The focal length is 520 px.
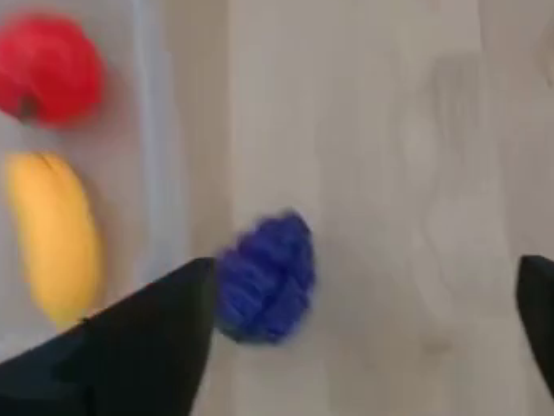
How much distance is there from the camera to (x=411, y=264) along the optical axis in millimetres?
263

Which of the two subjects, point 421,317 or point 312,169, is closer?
point 421,317

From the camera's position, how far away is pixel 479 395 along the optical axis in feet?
0.809

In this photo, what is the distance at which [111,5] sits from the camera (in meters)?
0.317

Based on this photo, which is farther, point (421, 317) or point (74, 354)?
point (421, 317)

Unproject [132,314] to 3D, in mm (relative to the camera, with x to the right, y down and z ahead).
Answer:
(-21, 15, 79)

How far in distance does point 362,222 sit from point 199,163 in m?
0.095

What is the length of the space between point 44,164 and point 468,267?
221mm

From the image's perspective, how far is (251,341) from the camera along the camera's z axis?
9.24 inches

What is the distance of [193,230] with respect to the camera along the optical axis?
0.934 ft

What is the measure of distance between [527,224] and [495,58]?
0.304 ft

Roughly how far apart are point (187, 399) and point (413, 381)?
0.188 m

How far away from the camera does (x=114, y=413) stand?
0.066 m

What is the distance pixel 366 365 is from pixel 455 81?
0.158 m

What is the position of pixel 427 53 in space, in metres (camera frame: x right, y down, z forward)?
(0.084, -0.086, 0.281)

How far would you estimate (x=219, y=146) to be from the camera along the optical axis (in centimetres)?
29.1

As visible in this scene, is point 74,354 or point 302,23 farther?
point 302,23

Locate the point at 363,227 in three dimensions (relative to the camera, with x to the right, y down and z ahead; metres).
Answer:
(0.046, 0.010, 0.270)

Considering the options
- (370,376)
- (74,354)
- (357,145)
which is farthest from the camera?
(357,145)

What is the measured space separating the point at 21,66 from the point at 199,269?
0.208 m

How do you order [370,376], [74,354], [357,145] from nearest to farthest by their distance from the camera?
[74,354]
[370,376]
[357,145]

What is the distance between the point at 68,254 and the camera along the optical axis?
0.262m

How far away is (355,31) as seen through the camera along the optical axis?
29.0 cm
